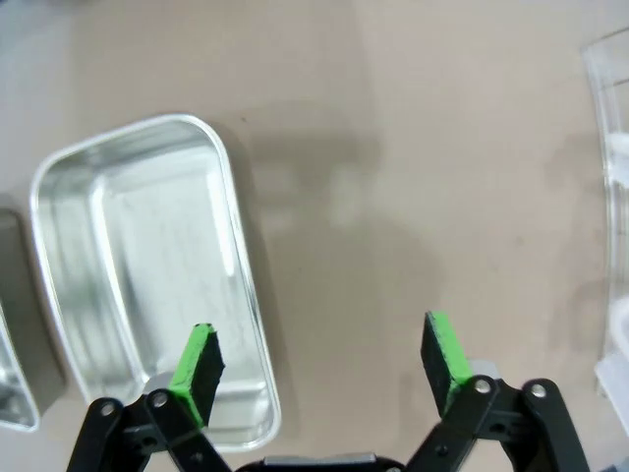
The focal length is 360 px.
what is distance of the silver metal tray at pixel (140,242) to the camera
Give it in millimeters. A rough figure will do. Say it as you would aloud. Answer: two hundred nineteen millimetres
